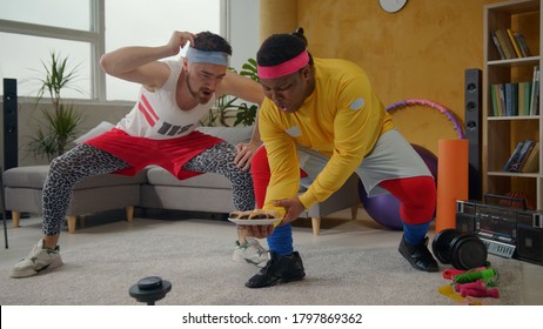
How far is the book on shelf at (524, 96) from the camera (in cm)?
312.7
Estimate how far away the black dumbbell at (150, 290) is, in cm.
97.6
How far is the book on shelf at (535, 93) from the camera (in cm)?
306.4
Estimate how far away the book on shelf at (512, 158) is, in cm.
319.7
